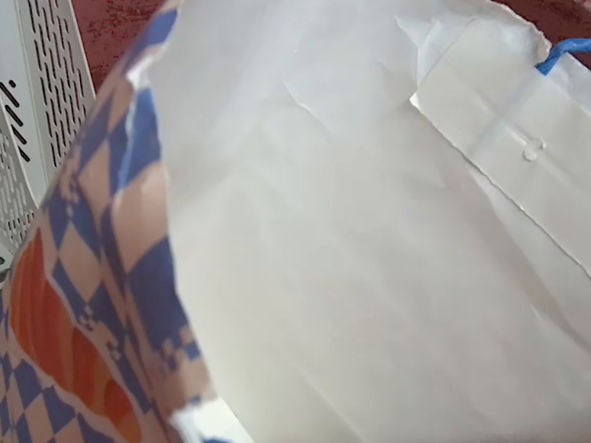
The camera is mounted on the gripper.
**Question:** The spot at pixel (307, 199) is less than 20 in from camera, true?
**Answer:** Yes

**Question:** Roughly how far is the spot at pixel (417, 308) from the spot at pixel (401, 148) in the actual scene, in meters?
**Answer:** Just about 0.072 m.

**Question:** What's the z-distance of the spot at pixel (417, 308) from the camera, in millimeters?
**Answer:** 260 mm, roughly.

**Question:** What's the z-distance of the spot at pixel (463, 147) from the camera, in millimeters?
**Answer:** Somewhere near 239 mm.

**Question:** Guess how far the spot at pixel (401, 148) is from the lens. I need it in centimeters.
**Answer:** It's 24.8 cm away.

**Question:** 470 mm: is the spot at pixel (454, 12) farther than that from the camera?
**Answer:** No

